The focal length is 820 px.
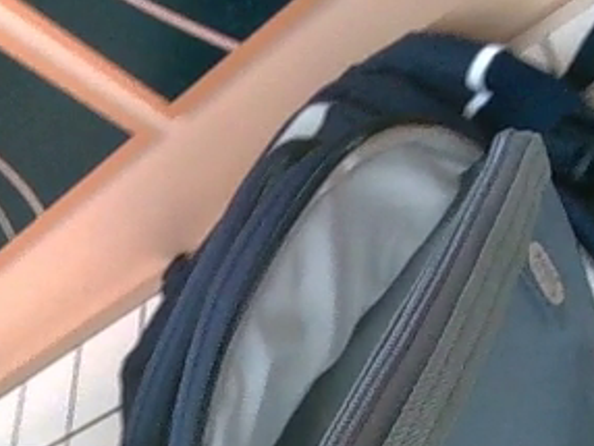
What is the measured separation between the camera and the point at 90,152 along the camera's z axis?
2.130 feet

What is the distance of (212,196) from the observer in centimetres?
68.7

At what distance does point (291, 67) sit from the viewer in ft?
1.952

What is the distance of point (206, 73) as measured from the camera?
23.52 inches

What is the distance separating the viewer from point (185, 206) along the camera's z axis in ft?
2.283

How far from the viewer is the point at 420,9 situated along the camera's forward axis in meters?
0.563

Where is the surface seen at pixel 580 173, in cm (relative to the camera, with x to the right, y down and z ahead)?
(13.4, -2.3, 41.0)

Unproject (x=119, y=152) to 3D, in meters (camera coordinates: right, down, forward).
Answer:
(-0.143, -0.057, 0.651)

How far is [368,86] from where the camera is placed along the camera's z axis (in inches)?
21.06

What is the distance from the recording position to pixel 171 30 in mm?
568

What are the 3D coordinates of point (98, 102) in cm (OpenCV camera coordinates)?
(-15.0, -9.1, 61.4)

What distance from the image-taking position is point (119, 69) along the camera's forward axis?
592mm
